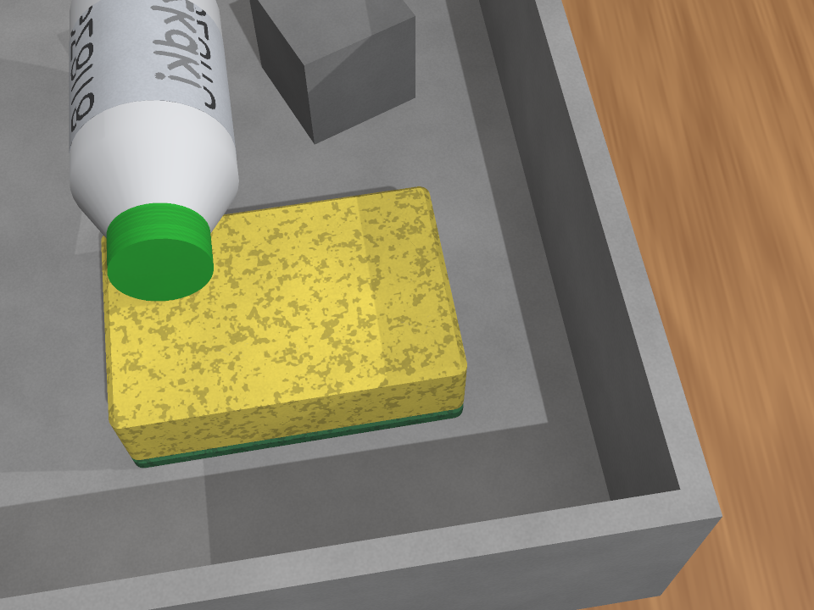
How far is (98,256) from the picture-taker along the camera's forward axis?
0.38 m

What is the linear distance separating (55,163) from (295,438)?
0.473ft

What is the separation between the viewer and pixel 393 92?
40.2 centimetres

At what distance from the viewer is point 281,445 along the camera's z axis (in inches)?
13.47

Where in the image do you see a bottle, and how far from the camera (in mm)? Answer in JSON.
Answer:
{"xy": [151, 138], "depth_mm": 311}

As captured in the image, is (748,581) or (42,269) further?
(42,269)

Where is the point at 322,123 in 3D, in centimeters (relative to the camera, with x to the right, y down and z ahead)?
(-3.0, -6.6, 39.3)

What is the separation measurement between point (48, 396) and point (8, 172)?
0.09m

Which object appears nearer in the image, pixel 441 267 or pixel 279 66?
pixel 441 267

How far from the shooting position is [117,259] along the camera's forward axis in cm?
30.6

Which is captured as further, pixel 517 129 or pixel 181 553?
pixel 517 129

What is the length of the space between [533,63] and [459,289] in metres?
0.08

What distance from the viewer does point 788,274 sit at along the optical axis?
0.38 metres

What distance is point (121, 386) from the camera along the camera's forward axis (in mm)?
316

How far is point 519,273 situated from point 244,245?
3.77 inches

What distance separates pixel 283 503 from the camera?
1.098ft

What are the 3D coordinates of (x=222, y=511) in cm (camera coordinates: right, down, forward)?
(-5.6, 6.3, 33.4)

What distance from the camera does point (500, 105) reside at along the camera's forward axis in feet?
1.34
